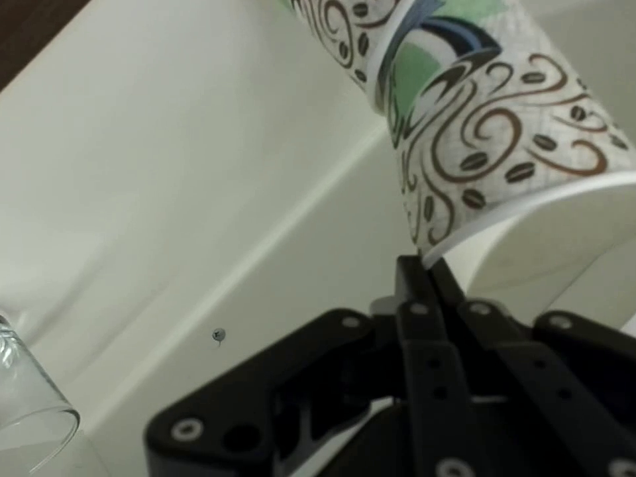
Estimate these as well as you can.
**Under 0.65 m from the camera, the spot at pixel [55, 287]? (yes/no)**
Yes

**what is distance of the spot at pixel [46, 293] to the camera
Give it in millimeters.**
Around 322 mm.

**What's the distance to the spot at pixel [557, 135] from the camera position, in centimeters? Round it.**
Roughly 13 cm.

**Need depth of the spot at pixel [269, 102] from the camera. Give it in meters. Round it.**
Maybe 0.35 m.

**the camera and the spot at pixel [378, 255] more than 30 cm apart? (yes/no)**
Yes

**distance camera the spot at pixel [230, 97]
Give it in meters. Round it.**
Close to 0.31 m.

